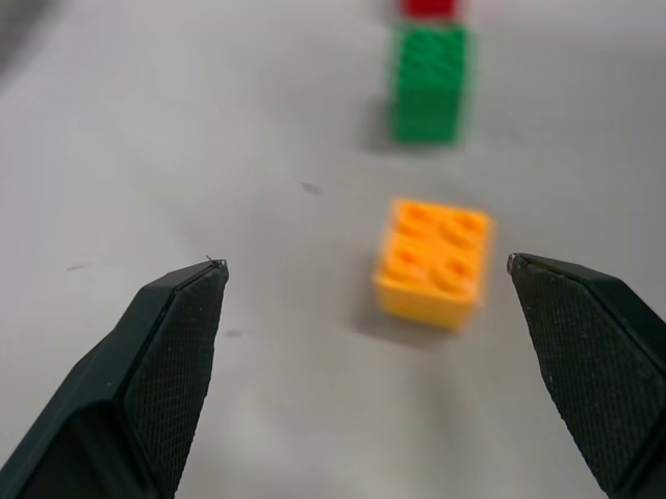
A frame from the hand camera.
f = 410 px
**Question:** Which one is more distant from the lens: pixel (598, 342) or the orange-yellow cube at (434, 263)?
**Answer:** The orange-yellow cube at (434, 263)

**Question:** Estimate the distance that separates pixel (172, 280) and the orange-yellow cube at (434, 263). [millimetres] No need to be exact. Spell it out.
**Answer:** Eighty-two millimetres

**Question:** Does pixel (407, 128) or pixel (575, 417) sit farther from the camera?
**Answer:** Pixel (407, 128)

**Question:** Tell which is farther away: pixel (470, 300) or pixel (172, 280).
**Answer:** Pixel (470, 300)

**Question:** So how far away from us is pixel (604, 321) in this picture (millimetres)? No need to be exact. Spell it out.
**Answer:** Sixty-eight millimetres

